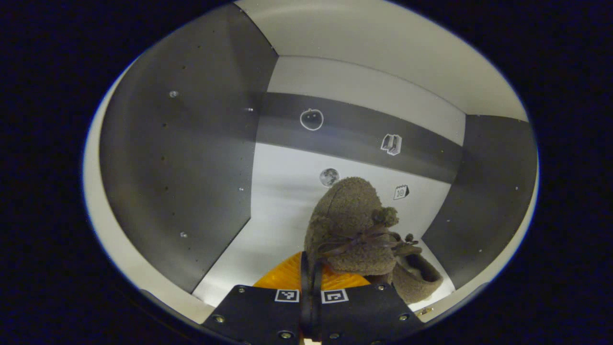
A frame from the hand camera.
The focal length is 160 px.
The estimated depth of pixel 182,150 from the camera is 10 centimetres.
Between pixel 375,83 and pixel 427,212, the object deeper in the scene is pixel 427,212.
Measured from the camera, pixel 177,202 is 11 centimetres away.
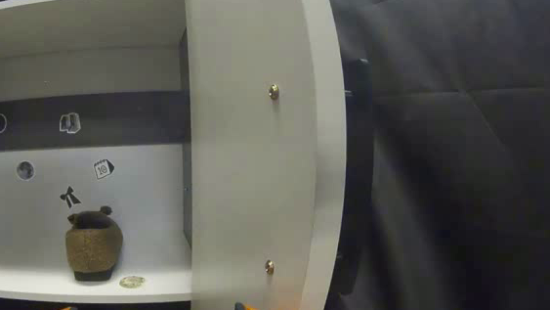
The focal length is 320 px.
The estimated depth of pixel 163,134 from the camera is 60 centimetres.
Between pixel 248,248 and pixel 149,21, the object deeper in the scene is pixel 149,21.
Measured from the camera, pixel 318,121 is 12 centimetres away.
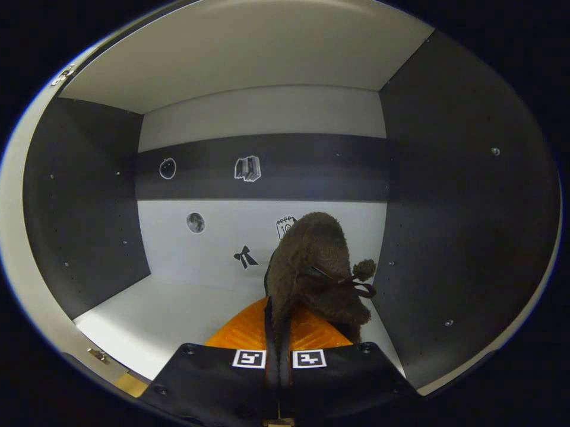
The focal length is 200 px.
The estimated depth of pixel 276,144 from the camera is 29 centimetres.
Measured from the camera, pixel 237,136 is 29 centimetres away.
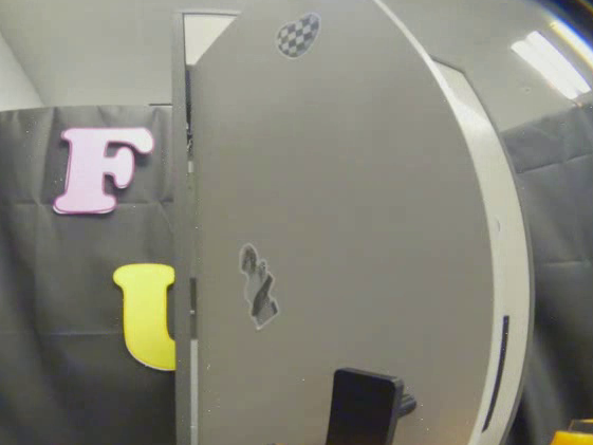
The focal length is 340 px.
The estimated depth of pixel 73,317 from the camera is 68 centimetres.
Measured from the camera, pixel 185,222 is 33 centimetres away.
